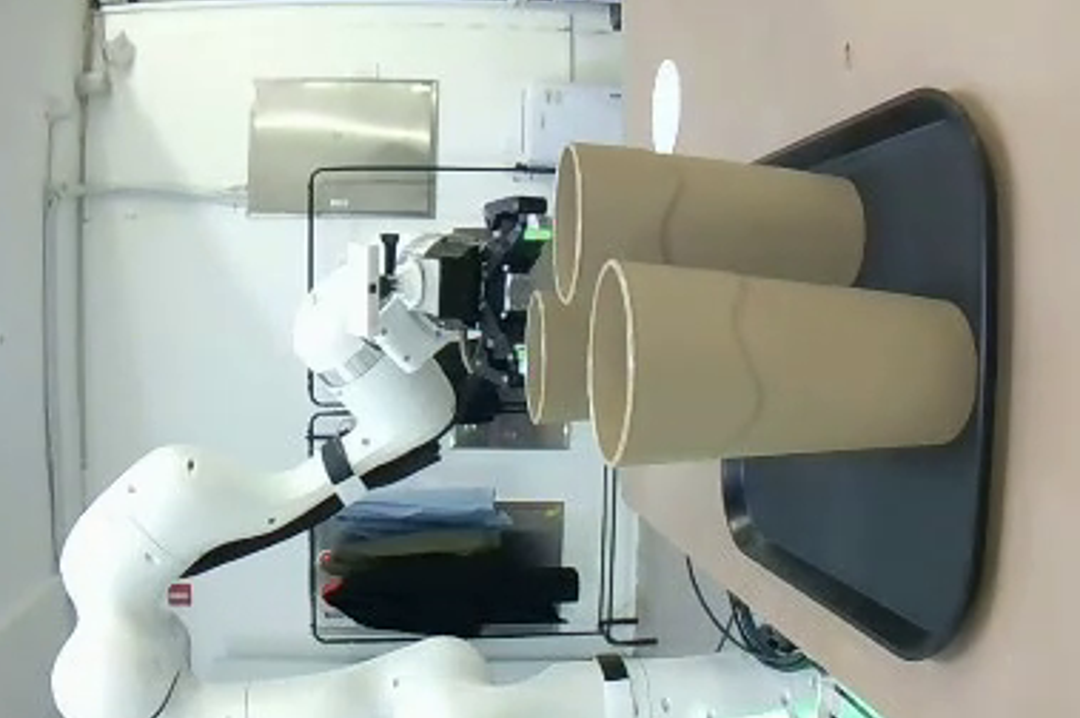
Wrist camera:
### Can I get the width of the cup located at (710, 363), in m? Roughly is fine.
~0.07 meters

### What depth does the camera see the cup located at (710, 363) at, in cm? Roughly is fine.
~39 centimeters

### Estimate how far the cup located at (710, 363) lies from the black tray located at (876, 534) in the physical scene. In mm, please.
~181 millimeters

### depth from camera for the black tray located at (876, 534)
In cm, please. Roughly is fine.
~51 centimeters

